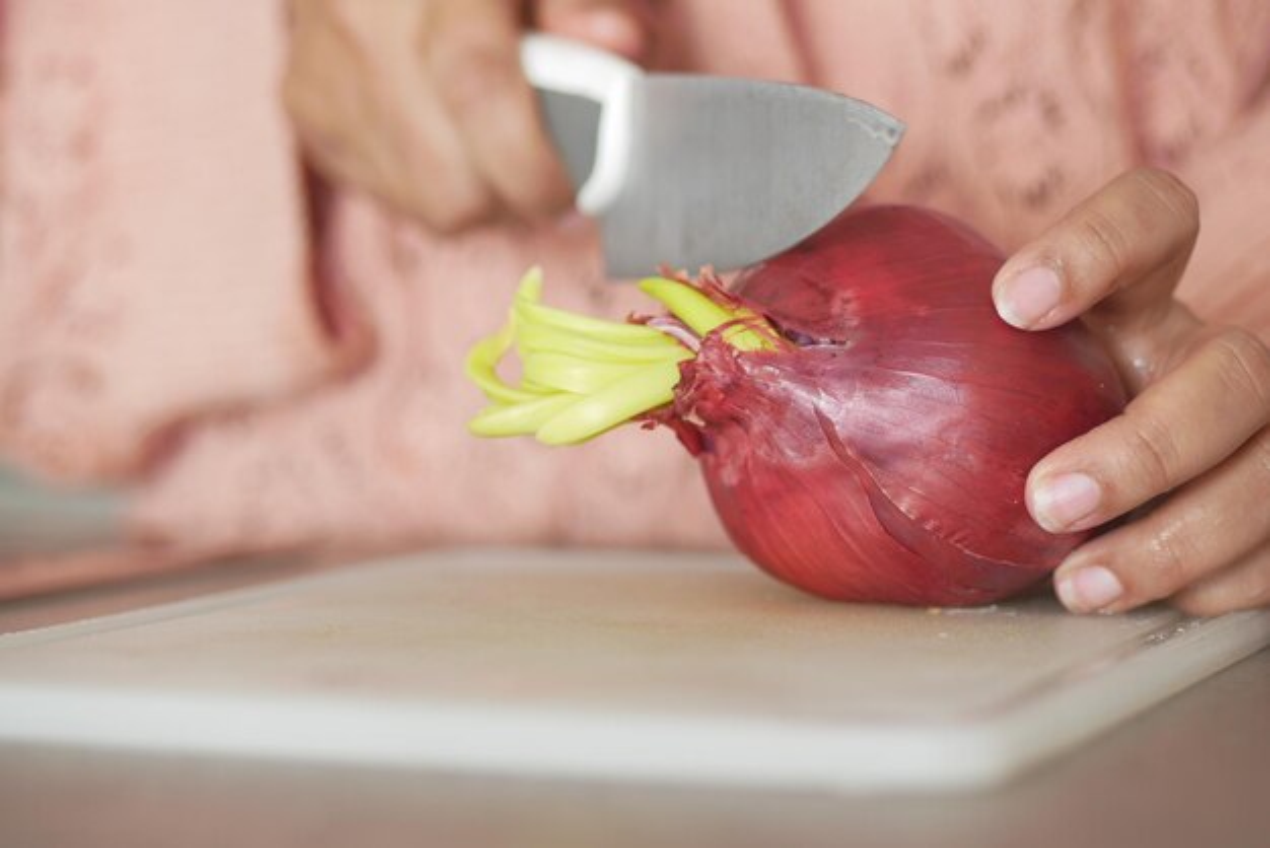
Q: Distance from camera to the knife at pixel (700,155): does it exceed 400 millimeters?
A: yes
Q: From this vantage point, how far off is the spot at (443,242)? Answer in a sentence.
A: The spot at (443,242) lies at roughly 612 millimeters from the camera.
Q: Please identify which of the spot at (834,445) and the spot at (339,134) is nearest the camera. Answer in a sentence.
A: Of the spot at (834,445) and the spot at (339,134), nearest the camera position is the spot at (834,445).
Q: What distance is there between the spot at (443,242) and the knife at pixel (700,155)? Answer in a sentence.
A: Taking depth into account, the spot at (443,242) and the knife at pixel (700,155) are 148 millimeters apart.
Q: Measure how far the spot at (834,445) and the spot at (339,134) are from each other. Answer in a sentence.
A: The spot at (339,134) lies at a distance from the spot at (834,445) of about 230 millimeters.
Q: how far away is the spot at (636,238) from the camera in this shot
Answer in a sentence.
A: Looking through the camera, the spot at (636,238) is about 496 millimeters away.
